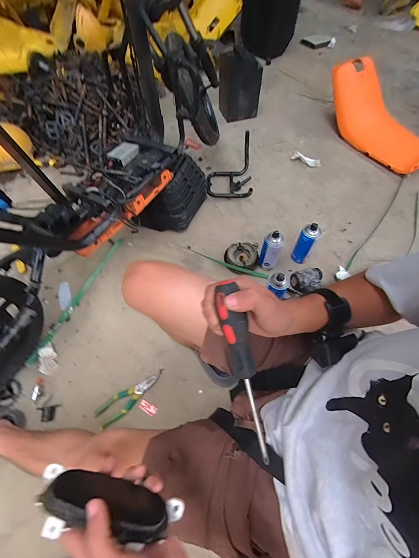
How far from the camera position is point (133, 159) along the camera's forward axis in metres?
0.91

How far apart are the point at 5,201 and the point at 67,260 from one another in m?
0.38

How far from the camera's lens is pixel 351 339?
1.238ft

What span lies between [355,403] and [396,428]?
56mm

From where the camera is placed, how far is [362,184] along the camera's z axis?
1.24 meters

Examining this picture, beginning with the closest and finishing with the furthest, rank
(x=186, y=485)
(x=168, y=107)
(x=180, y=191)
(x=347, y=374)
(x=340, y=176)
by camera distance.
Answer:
(x=347, y=374), (x=186, y=485), (x=180, y=191), (x=340, y=176), (x=168, y=107)

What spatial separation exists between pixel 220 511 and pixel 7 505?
61.8cm

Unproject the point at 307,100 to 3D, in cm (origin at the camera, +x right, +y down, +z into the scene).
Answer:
(60.4, -109.9, 160.5)

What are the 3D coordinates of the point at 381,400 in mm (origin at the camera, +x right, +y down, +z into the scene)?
(186, 132, 282)

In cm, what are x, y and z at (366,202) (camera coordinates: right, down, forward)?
(71.0, -34.8, 118.2)

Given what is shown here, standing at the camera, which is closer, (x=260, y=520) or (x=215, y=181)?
(x=260, y=520)

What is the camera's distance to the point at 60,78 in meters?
1.36

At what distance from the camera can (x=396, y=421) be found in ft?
0.84

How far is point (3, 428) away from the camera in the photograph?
2.098ft

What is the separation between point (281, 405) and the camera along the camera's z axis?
0.39m

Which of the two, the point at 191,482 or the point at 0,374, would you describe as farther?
the point at 0,374

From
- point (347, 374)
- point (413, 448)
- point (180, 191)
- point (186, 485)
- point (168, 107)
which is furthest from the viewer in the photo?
point (168, 107)

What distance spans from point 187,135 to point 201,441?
146.4 centimetres

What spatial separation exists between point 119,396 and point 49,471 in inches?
19.21

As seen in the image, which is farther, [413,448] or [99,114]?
[99,114]

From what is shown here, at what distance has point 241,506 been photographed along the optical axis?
14.54 inches

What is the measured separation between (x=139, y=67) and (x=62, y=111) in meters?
0.81

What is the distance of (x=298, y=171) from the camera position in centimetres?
130.2
